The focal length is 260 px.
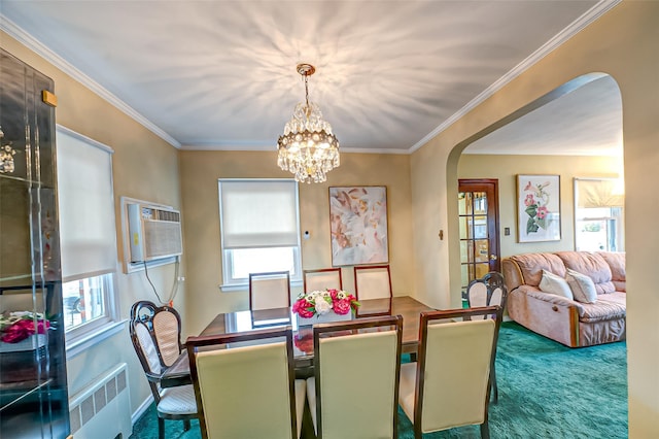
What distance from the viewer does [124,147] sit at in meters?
2.21

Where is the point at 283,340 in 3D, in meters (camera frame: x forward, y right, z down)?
(1.32, -0.23, 0.60)

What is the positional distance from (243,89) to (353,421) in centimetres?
231

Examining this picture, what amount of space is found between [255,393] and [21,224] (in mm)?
1197

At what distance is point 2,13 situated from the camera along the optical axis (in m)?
1.26

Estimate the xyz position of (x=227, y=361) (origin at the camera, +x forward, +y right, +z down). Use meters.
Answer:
(1.24, -0.48, 0.66)

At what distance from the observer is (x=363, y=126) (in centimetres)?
285

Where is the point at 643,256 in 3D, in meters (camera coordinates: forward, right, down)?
(1.24, 1.47, 0.17)

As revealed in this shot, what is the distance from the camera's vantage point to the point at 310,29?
144 cm

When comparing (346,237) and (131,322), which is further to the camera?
(346,237)

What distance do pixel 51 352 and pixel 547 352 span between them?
4.14 m

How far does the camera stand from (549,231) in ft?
13.4

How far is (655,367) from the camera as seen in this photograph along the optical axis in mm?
1214

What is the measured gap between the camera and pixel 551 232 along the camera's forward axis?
4.09m

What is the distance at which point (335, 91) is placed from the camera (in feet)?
6.88

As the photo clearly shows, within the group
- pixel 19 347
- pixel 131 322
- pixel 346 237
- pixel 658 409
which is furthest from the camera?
pixel 346 237

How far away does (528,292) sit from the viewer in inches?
139

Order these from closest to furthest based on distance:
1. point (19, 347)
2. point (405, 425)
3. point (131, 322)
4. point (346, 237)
1. point (19, 347)
2. point (131, 322)
3. point (405, 425)
4. point (346, 237)

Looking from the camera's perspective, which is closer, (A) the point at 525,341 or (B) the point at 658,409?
(B) the point at 658,409

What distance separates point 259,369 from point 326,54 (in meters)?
1.81

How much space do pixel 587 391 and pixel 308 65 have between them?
346 centimetres

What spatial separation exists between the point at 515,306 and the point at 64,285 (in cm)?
485

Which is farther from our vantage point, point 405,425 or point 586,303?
point 586,303
